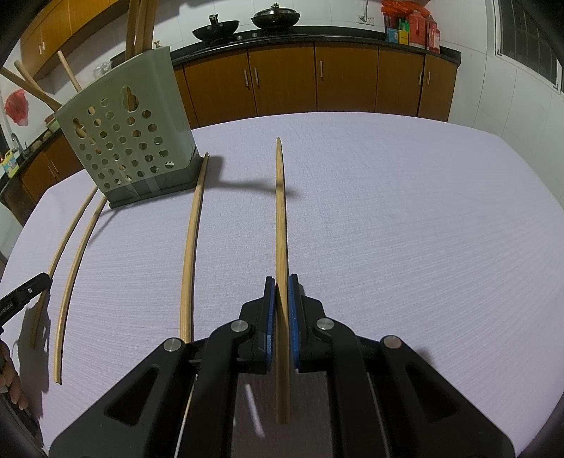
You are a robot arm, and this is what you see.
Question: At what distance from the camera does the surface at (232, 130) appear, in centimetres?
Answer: About 29.0cm from the camera.

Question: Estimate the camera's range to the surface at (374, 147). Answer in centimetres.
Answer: 23.4cm or so.

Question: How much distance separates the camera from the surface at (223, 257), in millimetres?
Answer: Depth: 151mm.

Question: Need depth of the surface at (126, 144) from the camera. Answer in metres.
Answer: Estimated at 0.157m.

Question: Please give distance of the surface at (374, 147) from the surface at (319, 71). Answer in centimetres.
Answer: I'd say 116.7cm.

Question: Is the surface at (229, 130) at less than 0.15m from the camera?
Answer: no

